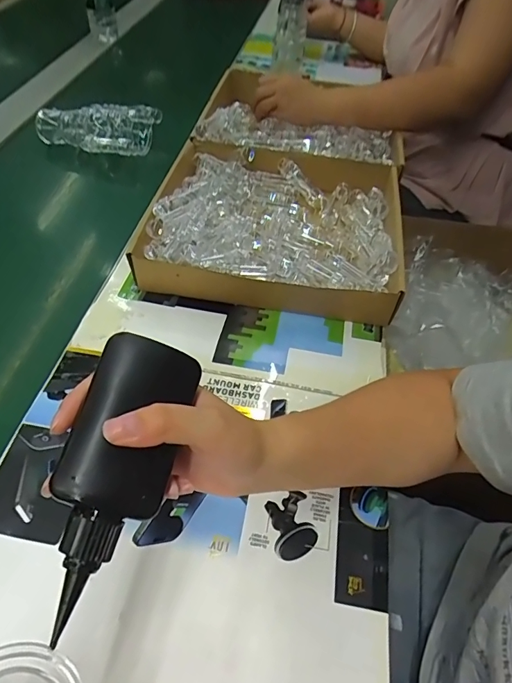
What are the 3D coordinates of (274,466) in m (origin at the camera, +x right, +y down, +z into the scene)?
(0.012, 0.081, 0.284)

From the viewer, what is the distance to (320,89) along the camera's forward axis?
0.74 meters

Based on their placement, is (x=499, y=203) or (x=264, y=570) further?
(x=499, y=203)

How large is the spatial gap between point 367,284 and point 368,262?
5.5cm

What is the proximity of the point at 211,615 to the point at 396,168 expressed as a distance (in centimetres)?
57.7

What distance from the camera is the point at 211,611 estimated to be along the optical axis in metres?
0.32

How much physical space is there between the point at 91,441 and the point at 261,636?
8.17 inches

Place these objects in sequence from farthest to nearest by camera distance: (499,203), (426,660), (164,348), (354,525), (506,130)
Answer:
(499,203) > (506,130) > (426,660) > (354,525) > (164,348)

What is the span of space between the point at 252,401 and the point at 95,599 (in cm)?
20.8

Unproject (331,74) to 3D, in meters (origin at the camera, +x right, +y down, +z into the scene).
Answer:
(0.183, -0.641, 1.054)

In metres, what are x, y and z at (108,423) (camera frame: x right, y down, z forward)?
(-0.072, 0.040, 0.215)

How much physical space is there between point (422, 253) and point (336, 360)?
1.411 feet

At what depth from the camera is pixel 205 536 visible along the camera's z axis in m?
0.35

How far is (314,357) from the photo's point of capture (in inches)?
18.48

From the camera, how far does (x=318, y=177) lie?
2.229ft

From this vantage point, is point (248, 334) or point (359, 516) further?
point (248, 334)

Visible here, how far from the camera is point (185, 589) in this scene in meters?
0.33

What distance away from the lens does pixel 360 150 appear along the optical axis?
0.69 metres

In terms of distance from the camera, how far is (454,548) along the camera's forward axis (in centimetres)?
47.5

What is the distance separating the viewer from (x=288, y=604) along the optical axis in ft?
1.07

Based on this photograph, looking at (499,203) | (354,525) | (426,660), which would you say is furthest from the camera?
(499,203)

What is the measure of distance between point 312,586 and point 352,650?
4.7cm

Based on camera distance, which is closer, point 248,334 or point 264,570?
point 264,570
